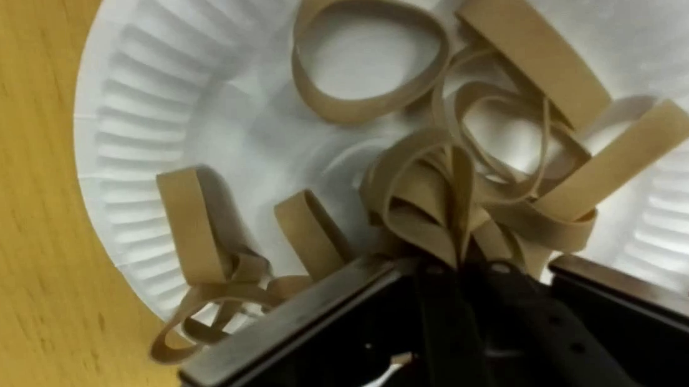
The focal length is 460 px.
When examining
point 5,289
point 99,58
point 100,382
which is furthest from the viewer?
point 100,382

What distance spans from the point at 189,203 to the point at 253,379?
0.092 m

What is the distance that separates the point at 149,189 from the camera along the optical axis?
0.166m

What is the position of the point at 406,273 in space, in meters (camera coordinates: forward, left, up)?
(0.126, -0.017, -0.022)

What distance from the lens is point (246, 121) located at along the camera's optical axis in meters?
0.157

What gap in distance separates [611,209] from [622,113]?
4.0 centimetres

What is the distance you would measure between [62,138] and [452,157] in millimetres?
136

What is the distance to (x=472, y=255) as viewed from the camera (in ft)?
0.462

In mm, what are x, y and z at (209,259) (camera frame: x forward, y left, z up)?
(171, 50, -25)

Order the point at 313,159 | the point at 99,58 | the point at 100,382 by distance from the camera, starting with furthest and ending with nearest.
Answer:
the point at 100,382 > the point at 313,159 > the point at 99,58

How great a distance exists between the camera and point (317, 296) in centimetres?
11.4

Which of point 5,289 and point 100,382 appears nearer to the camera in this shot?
point 5,289

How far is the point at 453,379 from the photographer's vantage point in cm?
7.7

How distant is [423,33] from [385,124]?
0.107 feet

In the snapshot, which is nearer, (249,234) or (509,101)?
(509,101)

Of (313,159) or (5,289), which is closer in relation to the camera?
(313,159)

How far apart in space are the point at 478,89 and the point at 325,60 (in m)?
0.050

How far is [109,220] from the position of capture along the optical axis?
0.170 m

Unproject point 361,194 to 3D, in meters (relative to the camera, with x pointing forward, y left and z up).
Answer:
(0.162, -0.006, 0.000)

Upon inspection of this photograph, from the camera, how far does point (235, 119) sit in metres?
0.156

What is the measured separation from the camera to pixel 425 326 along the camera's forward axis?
0.309 feet

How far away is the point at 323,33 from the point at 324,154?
0.042m

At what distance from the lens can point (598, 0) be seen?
0.129 metres
